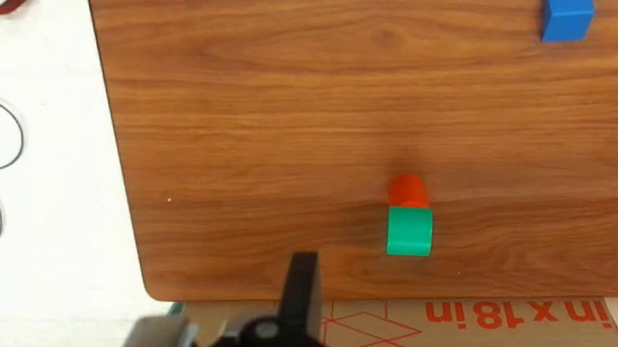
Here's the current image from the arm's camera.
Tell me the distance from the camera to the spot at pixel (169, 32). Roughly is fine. 43 centimeters.
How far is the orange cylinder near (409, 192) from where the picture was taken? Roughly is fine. 42 centimeters.
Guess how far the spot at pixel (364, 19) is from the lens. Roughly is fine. 41 centimeters.
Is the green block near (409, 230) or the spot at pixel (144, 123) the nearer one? The green block near (409, 230).
